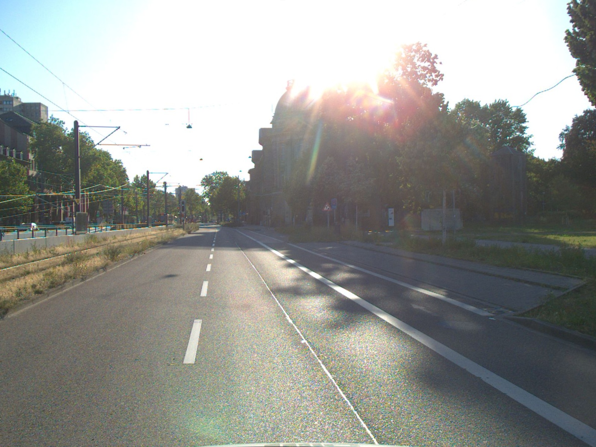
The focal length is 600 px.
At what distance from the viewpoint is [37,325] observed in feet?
28.3

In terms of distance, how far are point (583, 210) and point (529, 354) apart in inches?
3196

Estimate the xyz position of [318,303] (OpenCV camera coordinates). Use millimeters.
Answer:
(377, 1420, 11267)

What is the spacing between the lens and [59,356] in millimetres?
6744

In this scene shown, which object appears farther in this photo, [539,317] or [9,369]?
[539,317]

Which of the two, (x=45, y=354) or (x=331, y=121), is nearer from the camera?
(x=45, y=354)

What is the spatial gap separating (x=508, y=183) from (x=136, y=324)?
6895 centimetres

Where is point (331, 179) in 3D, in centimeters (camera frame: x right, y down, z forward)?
(297, -370, 5305)

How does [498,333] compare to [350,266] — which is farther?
[350,266]

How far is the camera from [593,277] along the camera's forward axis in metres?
13.7

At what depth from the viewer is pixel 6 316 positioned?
9.26 m

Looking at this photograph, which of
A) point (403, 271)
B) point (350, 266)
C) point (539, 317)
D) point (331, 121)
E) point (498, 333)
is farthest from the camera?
point (331, 121)

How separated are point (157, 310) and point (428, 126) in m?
17.5

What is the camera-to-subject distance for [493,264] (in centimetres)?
1830

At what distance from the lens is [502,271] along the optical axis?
649 inches

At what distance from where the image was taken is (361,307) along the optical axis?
10787 millimetres

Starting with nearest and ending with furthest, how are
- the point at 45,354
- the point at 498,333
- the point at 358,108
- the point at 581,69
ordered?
the point at 45,354 < the point at 498,333 < the point at 581,69 < the point at 358,108

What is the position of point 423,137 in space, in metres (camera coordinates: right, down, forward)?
(5.31, -3.47, 25.66)

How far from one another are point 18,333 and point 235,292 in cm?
523

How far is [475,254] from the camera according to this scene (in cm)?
2141

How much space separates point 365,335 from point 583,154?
79576 mm

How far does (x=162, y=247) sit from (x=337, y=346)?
24.8 meters

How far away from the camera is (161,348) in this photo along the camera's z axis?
7.25m
